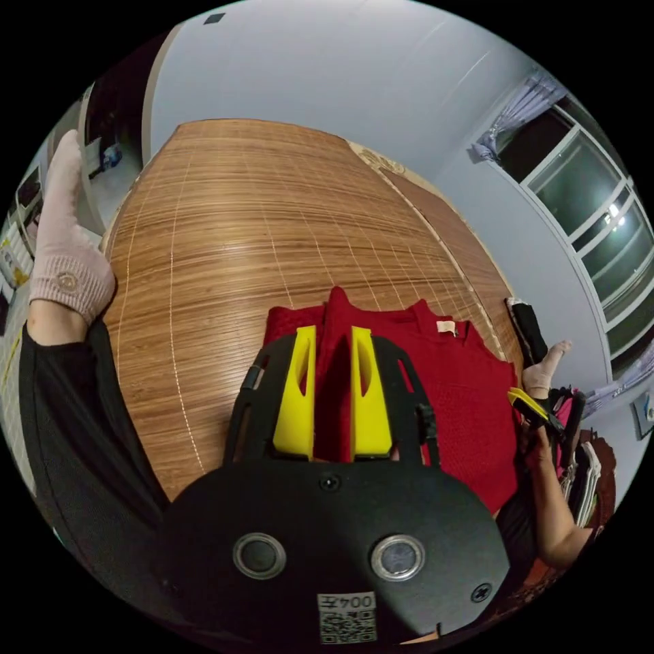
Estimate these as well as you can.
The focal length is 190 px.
Pixel (x=464, y=361) is how far from the camera?
A) 213.5 cm
B) 59.8 cm
C) 113.0 cm
D) 31.7 cm
Answer: D
Which is closer to where the photo was taken from, pixel (x=370, y=189) or pixel (x=204, y=316)?
A) pixel (x=204, y=316)
B) pixel (x=370, y=189)
Answer: A
Estimate the camera's range to pixel (x=405, y=295).
A) 7.1 cm
B) 33.9 cm
C) 12.0 cm
D) 20.2 cm
Answer: B
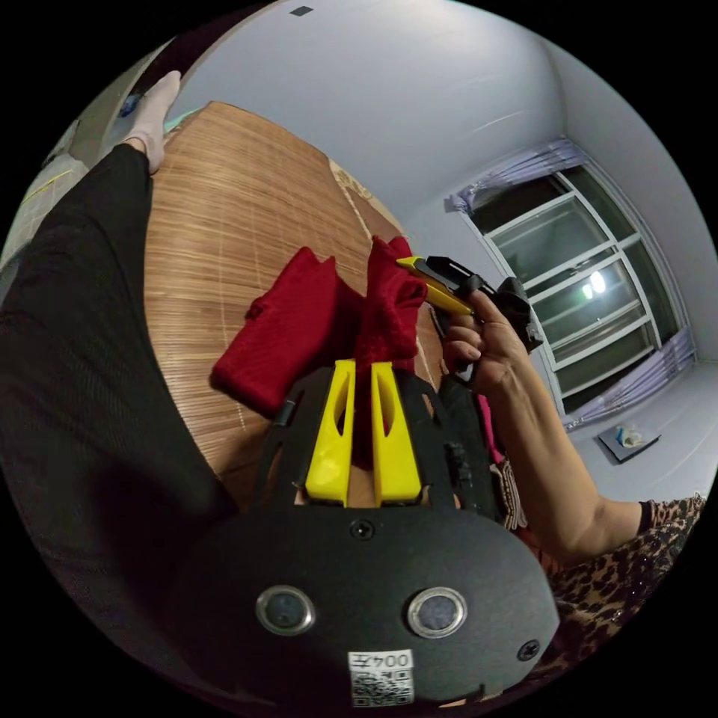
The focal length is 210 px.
Pixel (x=393, y=191) is how far from the camera?
A) 91.6 cm
B) 430.3 cm
C) 932.8 cm
D) 198.5 cm
Answer: D
Which is closer to where the photo was taken from, pixel (x=457, y=196) or pixel (x=546, y=350)?
A) pixel (x=457, y=196)
B) pixel (x=546, y=350)
Answer: B
Estimate the camera's range to pixel (x=248, y=462).
A) 20.4 cm
B) 35.7 cm
C) 11.6 cm
D) 62.4 cm
Answer: A
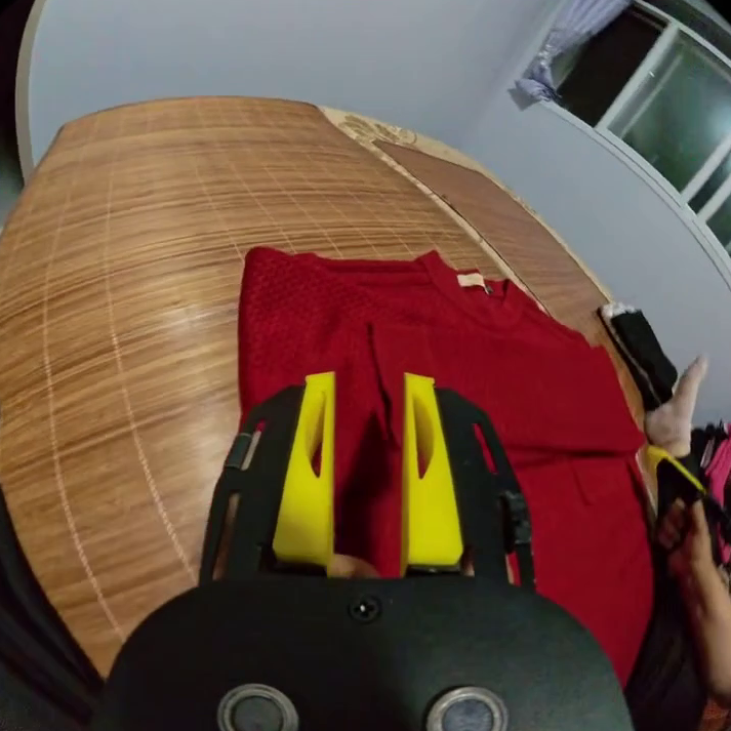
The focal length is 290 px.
Pixel (x=552, y=276) is how far from the camera?
A) 68.2 cm
B) 275.9 cm
C) 137.2 cm
Answer: A
Which is closer to where the photo was taken from, pixel (x=620, y=375) or pixel (x=454, y=152)?
A) pixel (x=620, y=375)
B) pixel (x=454, y=152)
Answer: A
Estimate the camera's range to pixel (x=149, y=465).
A) 9.0 cm
B) 29.2 cm
C) 16.2 cm
Answer: C
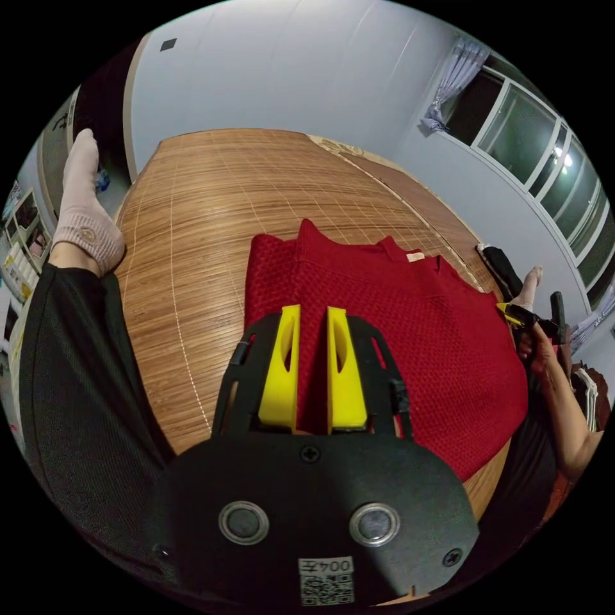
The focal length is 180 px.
Pixel (x=236, y=234) is how far from the camera?
A) 48.1 cm
B) 24.3 cm
Answer: B
Which is closer to where the photo was taken from, pixel (x=385, y=186) or pixel (x=309, y=469)?
A) pixel (x=309, y=469)
B) pixel (x=385, y=186)
Answer: A
Estimate the camera's range to pixel (x=228, y=261).
A) 4.7 cm
B) 10.1 cm
C) 21.7 cm
Answer: C
